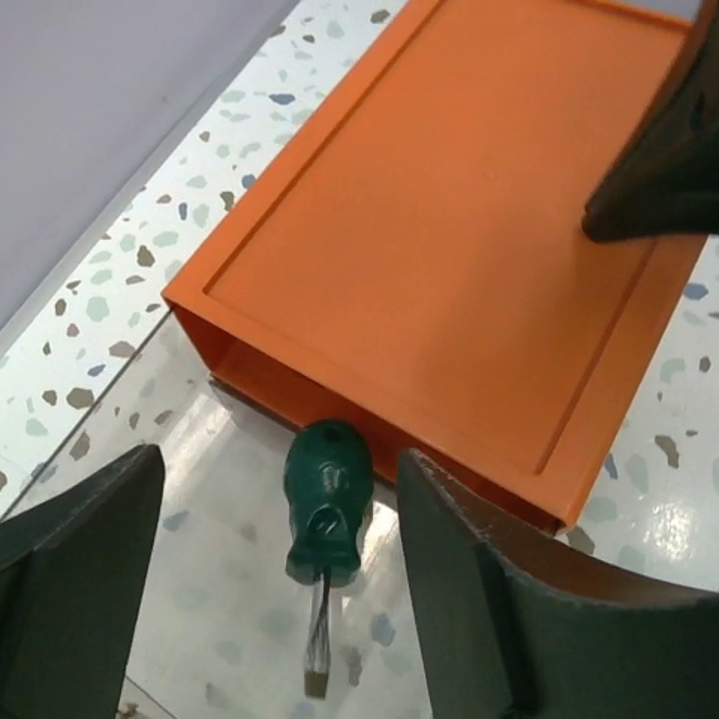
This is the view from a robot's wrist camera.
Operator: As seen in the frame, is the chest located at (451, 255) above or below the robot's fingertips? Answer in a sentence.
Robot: The chest located at (451, 255) appears above the robot's fingertips in the frame.
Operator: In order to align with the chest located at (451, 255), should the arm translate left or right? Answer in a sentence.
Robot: Pretty sure it's right.
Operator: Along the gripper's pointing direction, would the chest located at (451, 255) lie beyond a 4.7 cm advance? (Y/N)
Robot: Y
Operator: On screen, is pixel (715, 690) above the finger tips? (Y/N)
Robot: N.
